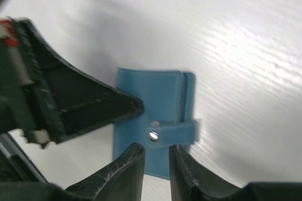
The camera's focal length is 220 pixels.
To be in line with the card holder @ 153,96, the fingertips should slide 0.3cm left.
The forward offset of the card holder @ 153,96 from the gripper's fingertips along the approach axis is 7.3cm.
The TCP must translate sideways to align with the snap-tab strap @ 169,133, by 1.2cm right.
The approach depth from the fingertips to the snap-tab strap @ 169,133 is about 3.9cm.
